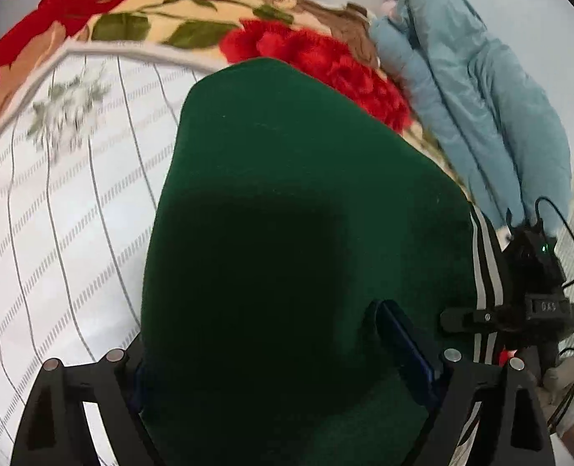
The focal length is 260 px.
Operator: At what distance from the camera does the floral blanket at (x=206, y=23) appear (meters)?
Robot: 0.338 meters
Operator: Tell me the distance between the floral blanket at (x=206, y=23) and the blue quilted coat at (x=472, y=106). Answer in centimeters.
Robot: 62.7 centimeters
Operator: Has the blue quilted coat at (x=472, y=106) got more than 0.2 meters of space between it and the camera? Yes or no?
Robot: Yes
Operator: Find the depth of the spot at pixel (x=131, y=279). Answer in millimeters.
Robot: 176 millimeters
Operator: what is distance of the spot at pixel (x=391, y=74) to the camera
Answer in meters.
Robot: 0.552 meters
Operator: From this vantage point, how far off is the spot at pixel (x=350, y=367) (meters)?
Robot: 0.091 meters
